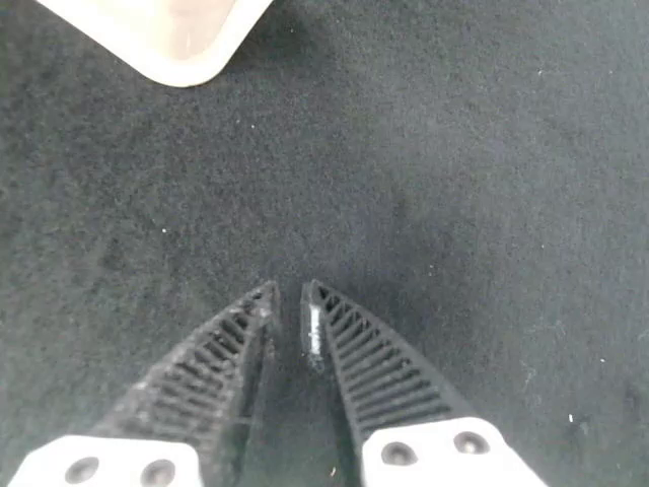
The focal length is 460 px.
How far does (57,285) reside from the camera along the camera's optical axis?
13.3 centimetres

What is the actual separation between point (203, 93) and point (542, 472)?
0.191 metres

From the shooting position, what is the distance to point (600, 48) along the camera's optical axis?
234 mm

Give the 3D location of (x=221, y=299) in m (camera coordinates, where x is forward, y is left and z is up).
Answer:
(0.148, 0.031, -0.021)

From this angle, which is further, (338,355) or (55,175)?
(55,175)

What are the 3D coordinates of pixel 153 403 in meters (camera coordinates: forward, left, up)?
(0.087, 0.031, -0.032)

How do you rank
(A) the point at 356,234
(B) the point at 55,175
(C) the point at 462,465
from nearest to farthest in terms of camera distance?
(C) the point at 462,465 → (B) the point at 55,175 → (A) the point at 356,234

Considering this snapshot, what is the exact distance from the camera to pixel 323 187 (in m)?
0.168

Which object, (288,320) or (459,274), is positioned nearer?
(288,320)

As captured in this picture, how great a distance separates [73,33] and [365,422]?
0.472ft

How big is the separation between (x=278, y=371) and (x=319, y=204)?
2.34 inches

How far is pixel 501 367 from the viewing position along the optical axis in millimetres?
183

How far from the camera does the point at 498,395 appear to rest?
18.0 centimetres

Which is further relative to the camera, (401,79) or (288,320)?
(401,79)

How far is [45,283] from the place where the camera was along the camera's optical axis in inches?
5.20

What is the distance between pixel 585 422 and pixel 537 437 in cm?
2.7

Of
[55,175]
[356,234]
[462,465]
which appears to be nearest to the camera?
[462,465]

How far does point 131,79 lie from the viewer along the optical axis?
15.0 centimetres

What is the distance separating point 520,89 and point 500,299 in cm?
9.6

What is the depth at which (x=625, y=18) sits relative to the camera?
24.6 centimetres

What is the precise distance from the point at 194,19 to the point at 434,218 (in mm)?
114

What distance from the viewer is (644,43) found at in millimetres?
248

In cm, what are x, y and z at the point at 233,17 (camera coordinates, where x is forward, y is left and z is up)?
(16.1, 3.0, 7.6)
